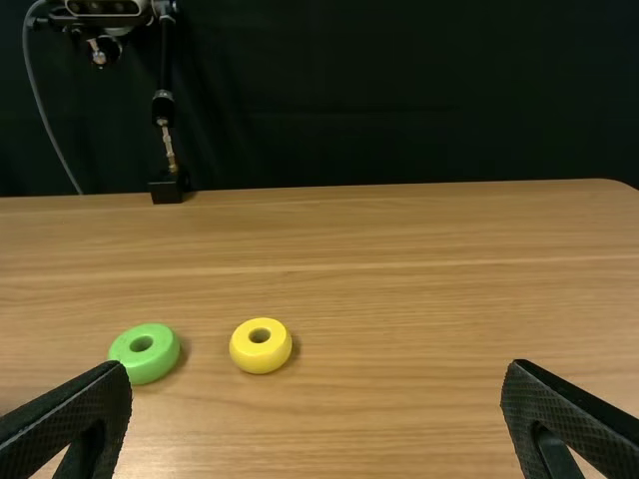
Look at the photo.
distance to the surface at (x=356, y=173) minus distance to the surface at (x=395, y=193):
13.9 cm.
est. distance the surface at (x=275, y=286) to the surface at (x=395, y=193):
28.4 cm.
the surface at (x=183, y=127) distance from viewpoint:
69.9 cm.
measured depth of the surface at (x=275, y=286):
39.8 cm.
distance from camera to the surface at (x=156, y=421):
26.7 cm.
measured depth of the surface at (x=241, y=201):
58.7 cm.
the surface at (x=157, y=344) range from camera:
30.3 cm.
